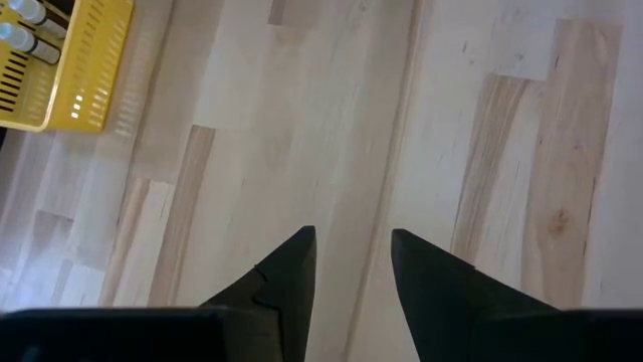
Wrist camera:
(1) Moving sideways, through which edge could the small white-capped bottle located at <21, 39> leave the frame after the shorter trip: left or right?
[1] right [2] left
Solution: 2
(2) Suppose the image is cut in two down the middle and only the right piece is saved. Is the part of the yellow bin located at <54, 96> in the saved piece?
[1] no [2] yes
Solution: 1
